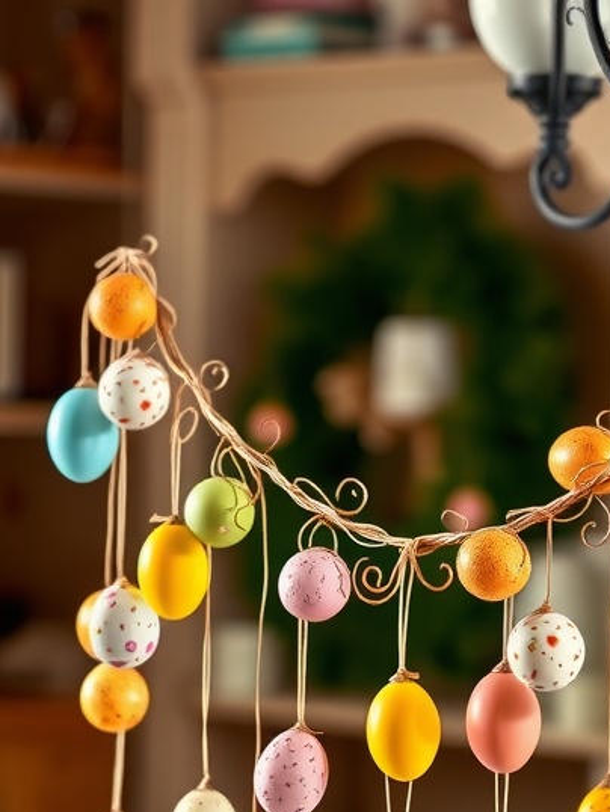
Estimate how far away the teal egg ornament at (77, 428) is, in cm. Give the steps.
Edge pixels: (81, 385), (81, 484)
Actual size: about 6.3 cm
Size in the image = 484 - 385 = 99 px
Focal length: about 3770 px
Distance from the camera = focal length * actual size / size in the image = 3770 * 6.3 / 99 = 239.9 cm
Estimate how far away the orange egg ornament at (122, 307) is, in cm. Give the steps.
Edge pixels: (124, 271), (124, 342)
Actual size: about 4.5 cm
Size in the image = 342 - 271 = 71 px
Distance from the camera = focal length * actual size / size in the image = 3770 * 4.5 / 71 = 238.9 cm
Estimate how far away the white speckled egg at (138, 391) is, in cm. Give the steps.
Edge pixels: (135, 350), (135, 431)
Actual size: about 5.1 cm
Size in the image = 431 - 350 = 81 px
Distance from the camera = focal length * actual size / size in the image = 3770 * 5.1 / 81 = 237.4 cm
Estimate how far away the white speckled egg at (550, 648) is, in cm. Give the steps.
Edge pixels: (545, 604), (545, 692)
Actual size: about 5.0 cm
Size in the image = 692 - 604 = 88 px
Distance from the camera = focal length * actual size / size in the image = 3770 * 5.0 / 88 = 214.2 cm
